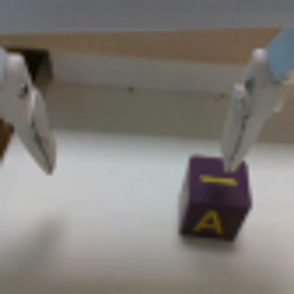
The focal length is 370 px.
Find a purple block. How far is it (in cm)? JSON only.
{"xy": [215, 201], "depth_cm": 19.4}
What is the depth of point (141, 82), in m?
0.304
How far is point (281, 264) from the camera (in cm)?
21.5
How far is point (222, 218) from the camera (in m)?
0.203
